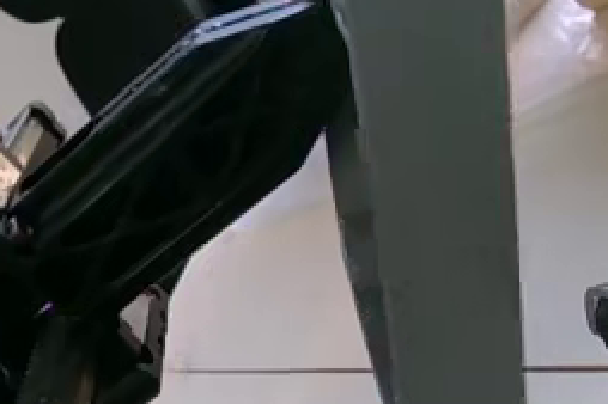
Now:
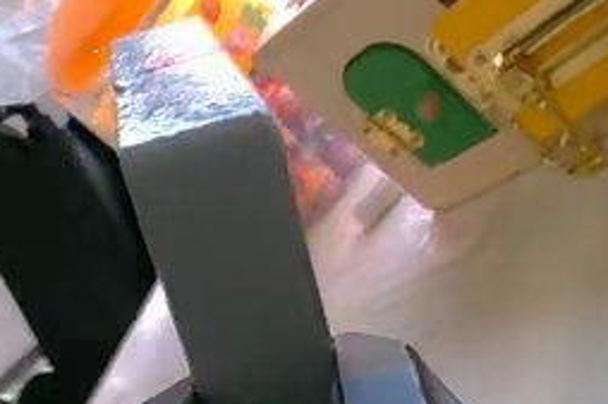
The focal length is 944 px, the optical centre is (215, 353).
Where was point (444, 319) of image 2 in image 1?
out of view
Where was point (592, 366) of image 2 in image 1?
out of view
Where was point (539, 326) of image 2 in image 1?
out of view
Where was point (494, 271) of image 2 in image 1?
out of view
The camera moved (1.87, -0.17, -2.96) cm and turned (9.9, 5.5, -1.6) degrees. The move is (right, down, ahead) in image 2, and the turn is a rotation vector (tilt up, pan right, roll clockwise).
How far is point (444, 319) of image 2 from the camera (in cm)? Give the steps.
In image 1: out of view, so can't triangulate
Estimated depth ≈ 41.5 cm
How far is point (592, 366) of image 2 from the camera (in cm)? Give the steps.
In image 1: out of view, so can't triangulate
Estimated depth ≈ 33.0 cm
